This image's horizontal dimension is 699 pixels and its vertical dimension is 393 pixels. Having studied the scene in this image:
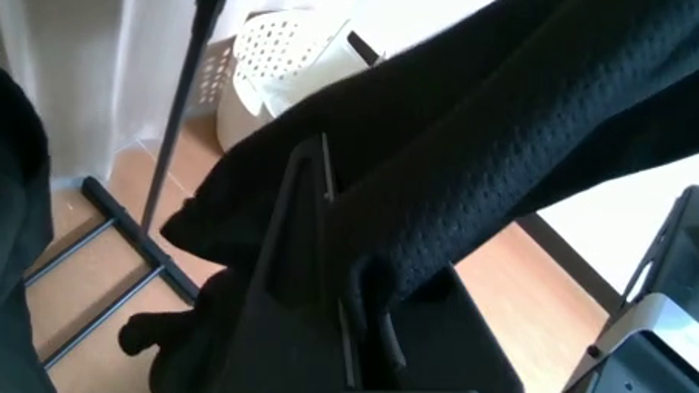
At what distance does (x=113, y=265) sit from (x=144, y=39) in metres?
0.546

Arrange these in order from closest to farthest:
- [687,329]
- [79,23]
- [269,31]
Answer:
[687,329]
[79,23]
[269,31]

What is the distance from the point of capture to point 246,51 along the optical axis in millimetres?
1304

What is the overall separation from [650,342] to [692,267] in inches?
4.50

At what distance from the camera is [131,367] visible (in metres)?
1.054

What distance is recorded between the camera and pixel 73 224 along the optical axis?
113.7 centimetres

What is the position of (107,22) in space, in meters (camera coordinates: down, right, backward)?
(-0.264, -0.366, -0.711)

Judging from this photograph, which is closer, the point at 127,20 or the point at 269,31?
the point at 127,20

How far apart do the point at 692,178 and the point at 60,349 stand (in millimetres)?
1570

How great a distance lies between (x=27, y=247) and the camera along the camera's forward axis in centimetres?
27.1

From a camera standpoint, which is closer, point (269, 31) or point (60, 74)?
point (60, 74)

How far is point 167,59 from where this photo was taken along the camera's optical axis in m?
0.995

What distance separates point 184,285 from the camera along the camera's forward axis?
1.173 metres

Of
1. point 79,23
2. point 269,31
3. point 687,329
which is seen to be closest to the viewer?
point 687,329

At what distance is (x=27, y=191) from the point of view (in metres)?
0.247

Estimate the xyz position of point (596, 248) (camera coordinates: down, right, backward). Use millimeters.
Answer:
(163, 770, -1659)

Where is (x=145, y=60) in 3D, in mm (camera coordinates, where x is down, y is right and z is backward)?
(-272, -408, -955)

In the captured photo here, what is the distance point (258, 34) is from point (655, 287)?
3.501 feet

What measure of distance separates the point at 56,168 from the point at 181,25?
441 millimetres

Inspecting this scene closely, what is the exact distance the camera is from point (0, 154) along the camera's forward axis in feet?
0.771

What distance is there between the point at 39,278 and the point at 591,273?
63.55 inches

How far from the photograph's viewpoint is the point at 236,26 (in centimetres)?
115.6
